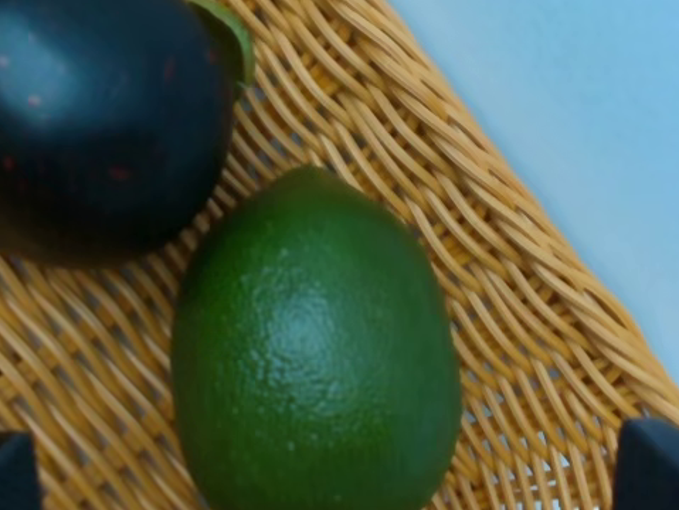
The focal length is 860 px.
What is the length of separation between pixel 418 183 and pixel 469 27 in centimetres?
6.2

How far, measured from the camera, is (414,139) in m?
0.180

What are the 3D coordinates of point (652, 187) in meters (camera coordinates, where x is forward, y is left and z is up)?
(0.232, -0.082, 0.018)

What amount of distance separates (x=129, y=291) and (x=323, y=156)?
0.052 m

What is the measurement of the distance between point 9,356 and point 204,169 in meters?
0.059

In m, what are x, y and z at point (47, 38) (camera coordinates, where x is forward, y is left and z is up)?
(0.129, 0.044, 0.033)

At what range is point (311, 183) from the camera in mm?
170

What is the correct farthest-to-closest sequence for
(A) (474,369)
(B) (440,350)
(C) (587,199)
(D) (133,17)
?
1. (C) (587,199)
2. (A) (474,369)
3. (B) (440,350)
4. (D) (133,17)

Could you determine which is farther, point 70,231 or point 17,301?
point 17,301

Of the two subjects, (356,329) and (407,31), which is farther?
(407,31)

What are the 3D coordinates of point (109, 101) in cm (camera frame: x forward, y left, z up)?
(13.2, 3.5, 2.4)

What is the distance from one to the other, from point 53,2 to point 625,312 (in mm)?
133

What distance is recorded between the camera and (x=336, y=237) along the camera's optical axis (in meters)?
0.155

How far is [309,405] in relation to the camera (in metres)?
0.147

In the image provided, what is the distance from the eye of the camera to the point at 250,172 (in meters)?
0.197

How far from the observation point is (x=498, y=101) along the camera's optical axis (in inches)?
9.18

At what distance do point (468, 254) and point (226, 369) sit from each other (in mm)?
65

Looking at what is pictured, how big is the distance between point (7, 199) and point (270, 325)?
0.048 metres

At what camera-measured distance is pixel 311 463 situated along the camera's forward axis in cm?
14.7

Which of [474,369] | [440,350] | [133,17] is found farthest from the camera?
[474,369]

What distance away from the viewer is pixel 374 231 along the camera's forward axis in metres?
0.162

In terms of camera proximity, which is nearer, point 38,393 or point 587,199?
point 38,393

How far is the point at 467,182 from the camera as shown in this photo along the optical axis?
0.592ft
